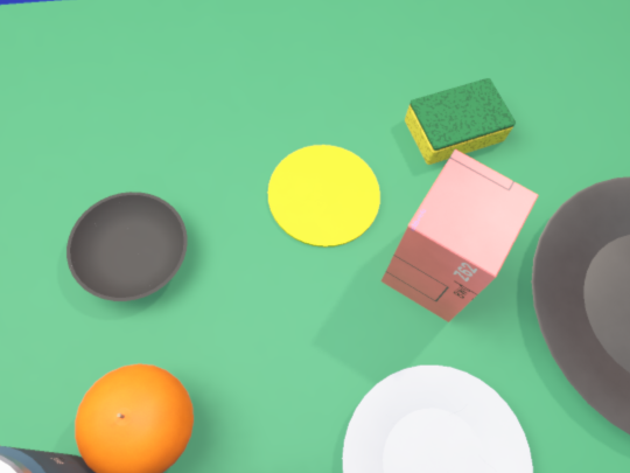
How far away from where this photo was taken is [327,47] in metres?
0.606

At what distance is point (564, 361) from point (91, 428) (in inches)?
14.19

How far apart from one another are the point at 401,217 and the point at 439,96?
123 millimetres

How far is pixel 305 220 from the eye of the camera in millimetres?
524

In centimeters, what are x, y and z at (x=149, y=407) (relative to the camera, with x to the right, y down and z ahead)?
(-10.9, 11.3, 39.4)

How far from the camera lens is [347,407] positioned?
469 millimetres

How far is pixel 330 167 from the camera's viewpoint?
546 millimetres

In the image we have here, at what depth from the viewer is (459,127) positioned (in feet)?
1.759

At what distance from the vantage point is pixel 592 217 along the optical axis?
1.741 feet

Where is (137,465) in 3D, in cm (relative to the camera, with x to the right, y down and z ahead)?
(-11.6, 15.0, 38.8)

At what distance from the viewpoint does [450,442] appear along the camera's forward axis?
1.503 ft

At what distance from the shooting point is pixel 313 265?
51.3 cm

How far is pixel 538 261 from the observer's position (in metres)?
0.505

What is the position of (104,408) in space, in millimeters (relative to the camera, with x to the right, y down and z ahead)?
(-139, 113, 391)

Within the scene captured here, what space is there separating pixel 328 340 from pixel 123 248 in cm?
19.3
